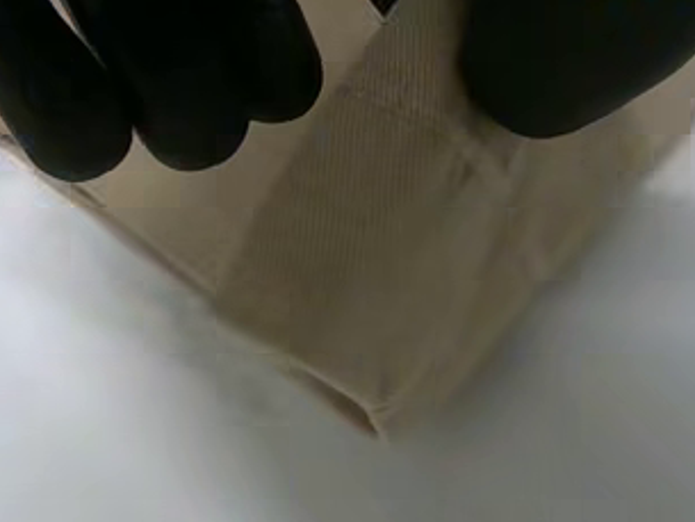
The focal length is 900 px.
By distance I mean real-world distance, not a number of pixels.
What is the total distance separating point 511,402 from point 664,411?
23 mm

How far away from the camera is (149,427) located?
0.581 ft

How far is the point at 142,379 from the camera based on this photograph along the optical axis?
185mm

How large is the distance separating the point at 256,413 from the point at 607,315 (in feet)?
0.212

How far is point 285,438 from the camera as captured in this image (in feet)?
0.533

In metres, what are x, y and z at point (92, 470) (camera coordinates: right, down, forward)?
(-0.050, 0.041, 0.177)

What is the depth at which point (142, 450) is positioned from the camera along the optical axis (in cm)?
17.4

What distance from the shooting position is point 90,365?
19.4 cm

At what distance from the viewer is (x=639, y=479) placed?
0.136m

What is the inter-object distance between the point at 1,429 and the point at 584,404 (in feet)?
0.409

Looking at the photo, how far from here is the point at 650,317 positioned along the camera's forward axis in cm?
14.9

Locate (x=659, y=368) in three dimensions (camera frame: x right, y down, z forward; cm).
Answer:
(4.8, 1.6, 14.4)

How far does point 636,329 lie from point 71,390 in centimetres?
11.6

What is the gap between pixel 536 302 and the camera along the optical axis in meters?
0.158

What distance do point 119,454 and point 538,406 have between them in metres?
0.082

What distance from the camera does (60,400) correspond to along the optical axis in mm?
192

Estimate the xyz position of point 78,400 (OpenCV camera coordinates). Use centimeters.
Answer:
(-5.7, 2.9, 18.9)
